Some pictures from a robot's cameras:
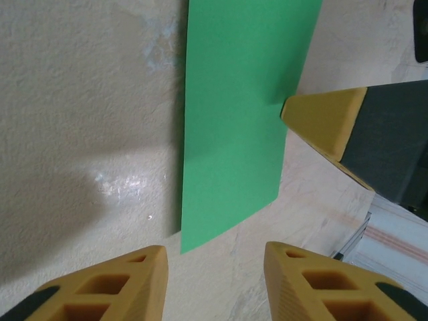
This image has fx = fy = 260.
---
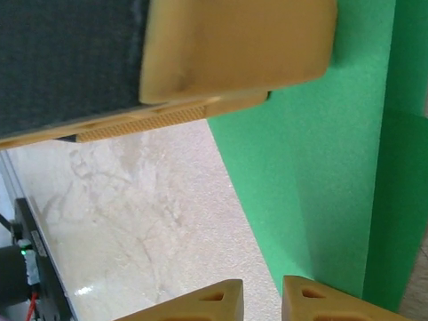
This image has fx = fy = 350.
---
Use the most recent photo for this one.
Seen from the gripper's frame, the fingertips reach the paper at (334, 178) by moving 2 centimeters right, 3 centimeters up and 1 centimeter forward.
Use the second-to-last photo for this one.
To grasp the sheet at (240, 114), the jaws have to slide right.
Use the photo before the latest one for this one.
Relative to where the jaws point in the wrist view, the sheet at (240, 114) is 3 centimeters up.
